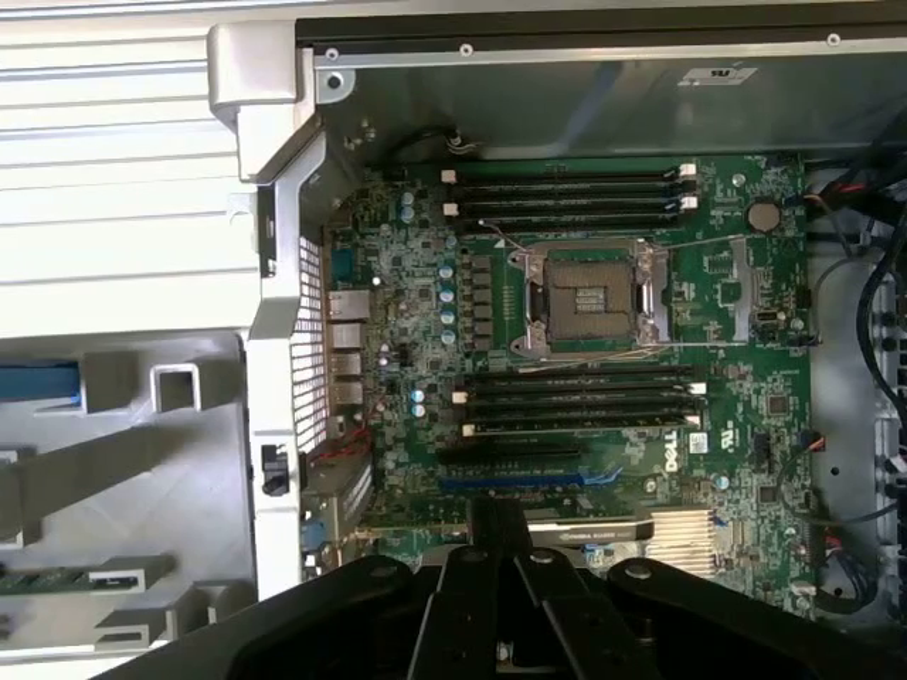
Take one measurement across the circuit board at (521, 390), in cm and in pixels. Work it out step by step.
True span ~ 29.9 cm
Endpoints: (345, 394), (808, 385)
Apparent span = sqrt((808 - 345)**2 + (394 - 385)**2) = 463 px
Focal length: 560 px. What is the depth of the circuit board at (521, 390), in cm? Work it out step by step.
Depth = focal length * true span / apparent span = 560 * 29.9 / 463 = 36.2 cm
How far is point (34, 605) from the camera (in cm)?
36.9
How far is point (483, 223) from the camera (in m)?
0.356
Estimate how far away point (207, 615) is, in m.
0.358
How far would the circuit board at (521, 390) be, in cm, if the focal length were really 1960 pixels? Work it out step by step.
Depth = focal length * true span / apparent span = 1960 * 29.9 / 463 = 126.6 cm
